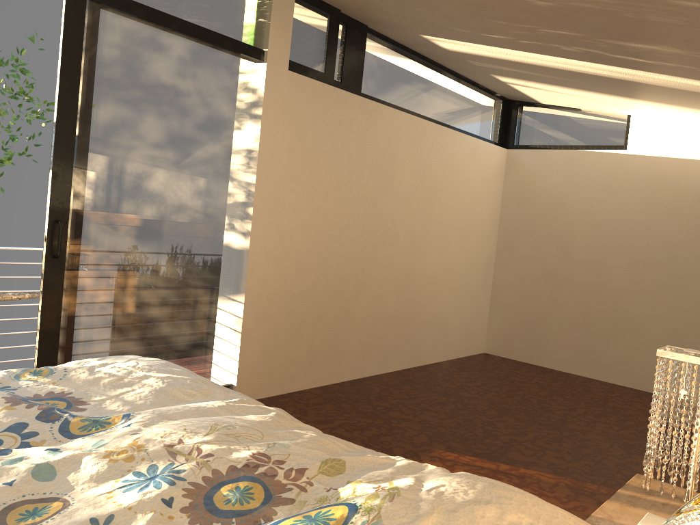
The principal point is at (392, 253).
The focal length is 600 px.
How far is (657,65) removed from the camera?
3425mm

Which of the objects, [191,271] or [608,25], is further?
[191,271]

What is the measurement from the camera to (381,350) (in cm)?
458

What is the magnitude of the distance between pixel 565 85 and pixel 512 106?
1.30 m

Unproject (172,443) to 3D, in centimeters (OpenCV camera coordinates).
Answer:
(-46, 40, 126)

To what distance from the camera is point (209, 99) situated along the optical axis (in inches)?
126

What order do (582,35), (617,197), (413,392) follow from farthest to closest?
(617,197) > (413,392) > (582,35)

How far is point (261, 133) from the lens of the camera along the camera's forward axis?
11.4ft

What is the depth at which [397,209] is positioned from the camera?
179 inches

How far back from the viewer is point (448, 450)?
10.3 ft

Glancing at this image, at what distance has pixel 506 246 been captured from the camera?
18.9 feet

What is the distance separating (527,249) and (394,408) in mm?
2457

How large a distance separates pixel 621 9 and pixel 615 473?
7.32 ft

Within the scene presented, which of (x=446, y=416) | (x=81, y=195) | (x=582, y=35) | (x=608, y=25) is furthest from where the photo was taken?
(x=446, y=416)

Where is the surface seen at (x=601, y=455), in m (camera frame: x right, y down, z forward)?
(1.15, 1.11, 3.31)

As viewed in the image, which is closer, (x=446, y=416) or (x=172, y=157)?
(x=172, y=157)

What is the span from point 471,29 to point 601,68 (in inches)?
35.0

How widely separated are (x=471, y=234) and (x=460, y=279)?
0.43 metres

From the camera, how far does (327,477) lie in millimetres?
1231

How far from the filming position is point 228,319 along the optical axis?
11.4ft

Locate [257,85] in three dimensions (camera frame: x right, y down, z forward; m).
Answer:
(-0.77, -0.96, 3.44)

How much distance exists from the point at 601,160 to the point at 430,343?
7.11ft

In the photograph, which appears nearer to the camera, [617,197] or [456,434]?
[456,434]
